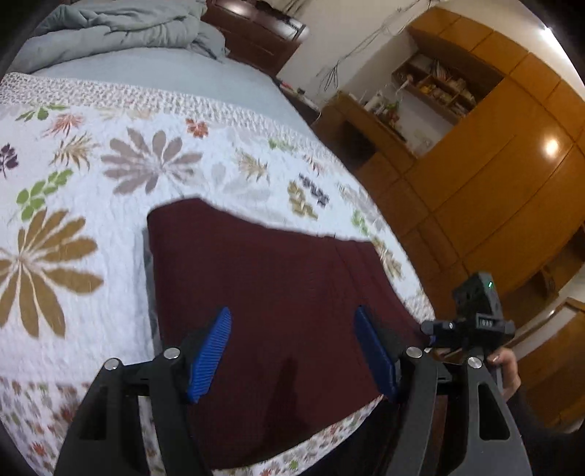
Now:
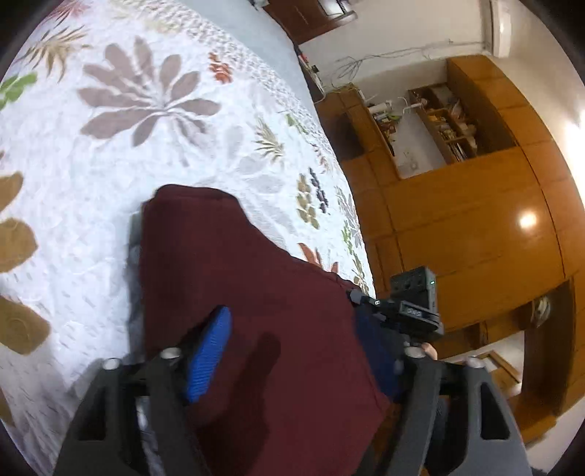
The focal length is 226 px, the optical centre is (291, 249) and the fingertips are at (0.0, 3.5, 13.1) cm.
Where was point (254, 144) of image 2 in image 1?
[237, 171]
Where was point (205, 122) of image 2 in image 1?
[192, 168]
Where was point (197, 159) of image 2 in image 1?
[191, 192]
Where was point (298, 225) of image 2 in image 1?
[294, 219]
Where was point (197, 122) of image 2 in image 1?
[187, 170]
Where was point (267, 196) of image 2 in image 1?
[256, 204]
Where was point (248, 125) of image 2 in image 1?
[230, 159]
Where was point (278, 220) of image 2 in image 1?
[270, 219]
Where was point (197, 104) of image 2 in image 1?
[184, 159]
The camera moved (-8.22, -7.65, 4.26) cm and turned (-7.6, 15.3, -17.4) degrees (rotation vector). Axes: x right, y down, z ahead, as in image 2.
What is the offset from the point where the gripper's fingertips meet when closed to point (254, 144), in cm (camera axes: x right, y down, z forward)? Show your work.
Same point in image 1: (237, 171)
Lens distortion: small
Corrected for the turn = (237, 171) rotated by (7.6, -15.3, 17.4) degrees = (199, 101)
Parallax in x = 199 − 254 = -55 px
Pixels from centre = 199 − 291 = -92 px
Depth = (focal length × move right − pixels from centre × move ahead) / parallax = (226 × (-8.22) − (-92) × 4.26) / (-55) = (-1857.72 − (-391.92)) / (-55) = -1465.8 / (-55) = 26.7 cm
Right of the camera ≈ -4.7 cm
Down from the camera ≈ -13.7 cm
From the fingertips = (right, down, depth) − fingertips = (-4.7, -13.7, 26.7) − (0.0, 3.5, 13.1) = (-4.7, -17.2, 13.6) cm
Between the fingers? no
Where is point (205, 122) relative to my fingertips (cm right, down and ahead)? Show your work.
Same point in image 1: (192, 168)
Lens distortion: significant, but it mostly cancels in the depth
Corrected for the turn = (192, 168) rotated by (7.6, -15.3, 17.4) degrees = (142, 72)
Parallax in x = 142 − 205 = -63 px
Pixels from centre = 142 − 291 = -149 px
Depth = (focal length × move right − pixels from centre × move ahead) / parallax = (226 × (-8.22) − (-149) × 4.26) / (-63) = (-1857.72 − (-634.74)) / (-63) = -1222.98 / (-63) = 19.4 cm
Right of the camera ≈ -8.9 cm
Down from the camera ≈ -13.1 cm
From the fingertips = (right, down, depth) − fingertips = (-8.9, -13.1, 19.4) − (0.0, 3.5, 13.1) = (-8.9, -16.6, 6.3) cm
Between the fingers? no
